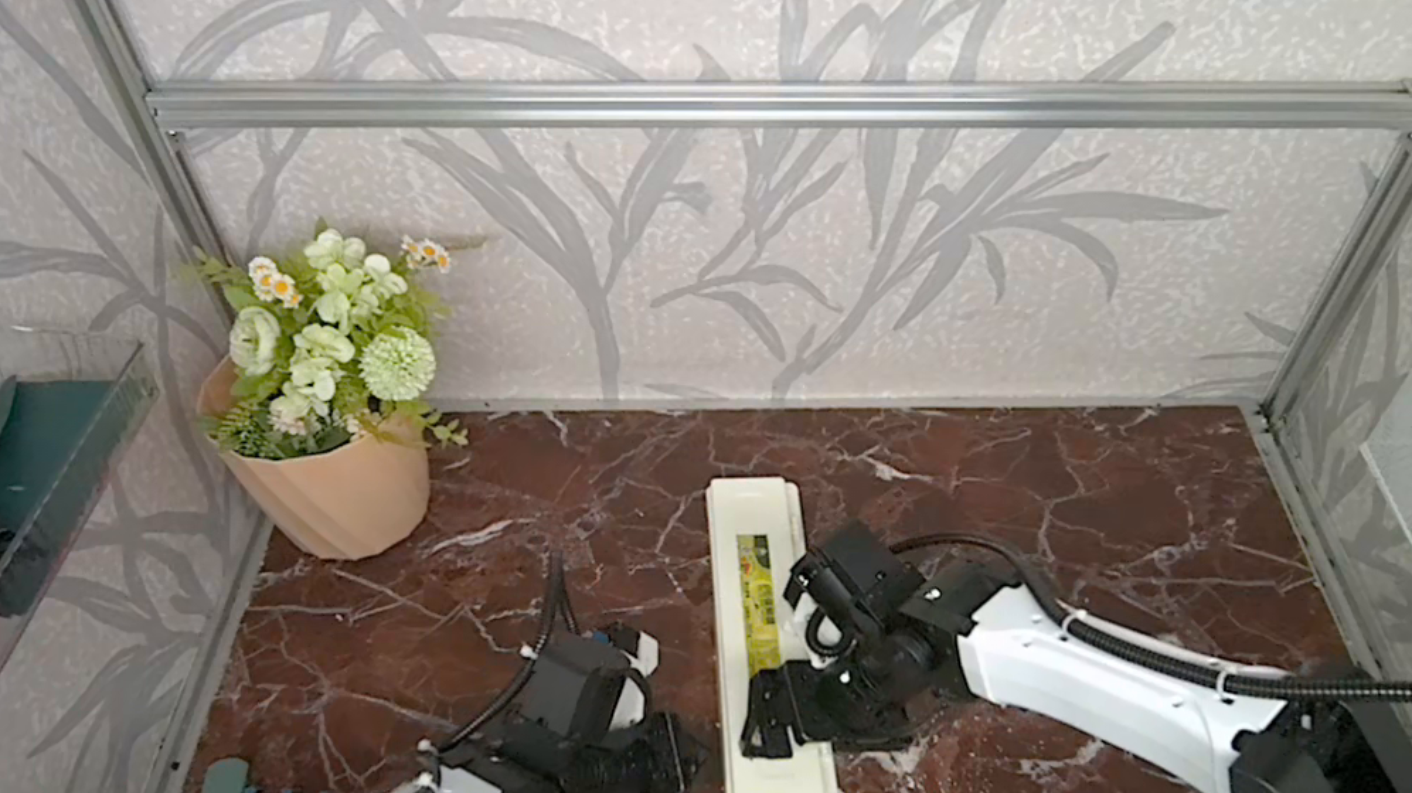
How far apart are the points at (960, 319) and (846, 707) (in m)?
0.585
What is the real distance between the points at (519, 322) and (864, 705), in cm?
65.1
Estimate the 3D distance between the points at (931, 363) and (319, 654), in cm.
74.3
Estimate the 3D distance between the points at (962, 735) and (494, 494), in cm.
55.8
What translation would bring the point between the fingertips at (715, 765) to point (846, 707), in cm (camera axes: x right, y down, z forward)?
9.8, -7.4, -12.5
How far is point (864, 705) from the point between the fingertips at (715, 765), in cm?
19.0
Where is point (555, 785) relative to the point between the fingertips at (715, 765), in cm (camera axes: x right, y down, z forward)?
-10.2, -3.7, -19.5
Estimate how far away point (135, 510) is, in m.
0.986
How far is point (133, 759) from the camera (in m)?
0.974
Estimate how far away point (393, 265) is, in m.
0.899
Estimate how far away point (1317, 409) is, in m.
1.210
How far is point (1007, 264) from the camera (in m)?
1.129
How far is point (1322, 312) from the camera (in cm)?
114.7
